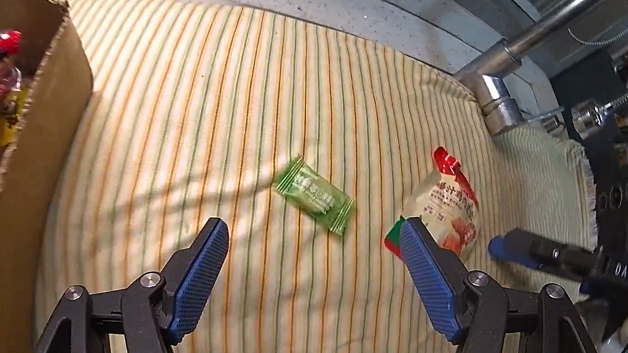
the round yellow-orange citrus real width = no round yellow-orange citrus in view
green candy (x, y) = column 314, row 196
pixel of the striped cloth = column 208, row 125
